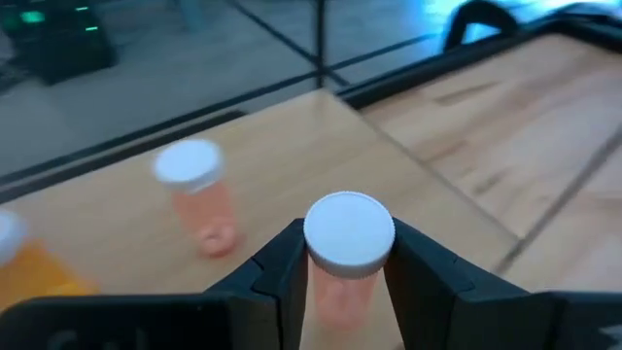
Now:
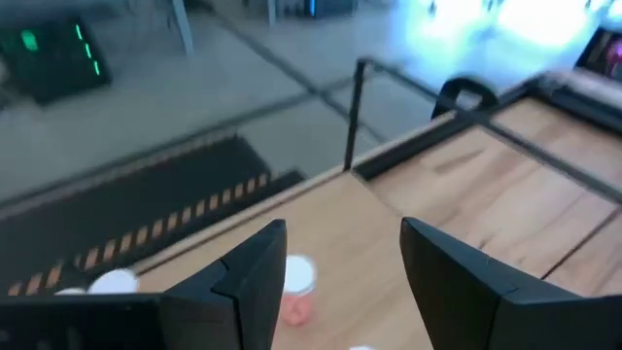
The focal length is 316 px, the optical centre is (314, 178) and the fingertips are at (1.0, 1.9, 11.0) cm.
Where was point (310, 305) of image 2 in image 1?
[238, 228]
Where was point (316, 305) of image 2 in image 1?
[247, 228]
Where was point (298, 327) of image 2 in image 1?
[218, 256]
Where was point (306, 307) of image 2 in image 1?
[232, 230]
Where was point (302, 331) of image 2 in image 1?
[223, 260]
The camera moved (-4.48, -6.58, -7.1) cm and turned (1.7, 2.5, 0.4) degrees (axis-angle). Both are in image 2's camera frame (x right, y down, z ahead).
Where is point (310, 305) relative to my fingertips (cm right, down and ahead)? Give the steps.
Match in image 1: (238, 228)
Lens distortion: small
Without the rotation = (238, 228) rotated by (-1.7, -2.5, -0.4) degrees = (223, 239)
Shift in x = 223 - 310 = -87 px
Pixels from centre = 223 - 314 = -91 px
Depth = (focal length × move right - pixels from centre × move ahead) / shift = (316 × (-4.48) - (-91) × (-7.1)) / (-87) = (-1415.68 - 646.1) / (-87) = -2061.78 / (-87) = 23.7 cm
Right of the camera = (x - centre x) × depth / focal length = (310 - 314) × 23.7 / 316 = -0.3 cm
Down from the camera = (y - centre y) × depth / focal length = (305 - 178) × 23.7 / 316 = 9.5 cm
Offset = (right, down, depth) - fingertips = (-0.3, 9.5, 23.7) - (1.0, 1.9, 11.0) = (-1.3, 7.6, 12.7) cm
Between the fingers? no
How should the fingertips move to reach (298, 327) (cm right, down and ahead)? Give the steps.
Match in image 1: (218, 256)
Lens distortion: small
Without the rotation = (218, 256) rotated by (-1.7, -2.5, -0.4) degrees = (202, 268)
Shift in x = 202 - 298 = -96 px
Pixels from centre = 202 - 314 = -112 px
Depth = (focal length × move right - pixels from centre × move ahead) / shift = (316 × (-4.48) - (-112) × (-7.1)) / (-96) = (-1415.68 - 795.2) / (-96) = -2210.88 / (-96) = 23.0 cm
Right of the camera = (x - centre x) × depth / focal length = (298 - 314) × 23.0 / 316 = -1.2 cm
Down from the camera = (y - centre y) × depth / focal length = (327 - 178) × 23.0 / 316 = 10.8 cm
Offset = (right, down, depth) - fingertips = (-1.2, 10.8, 23.0) - (1.0, 1.9, 11.0) = (-2.2, 8.9, 12.0) cm
Between the fingers? no
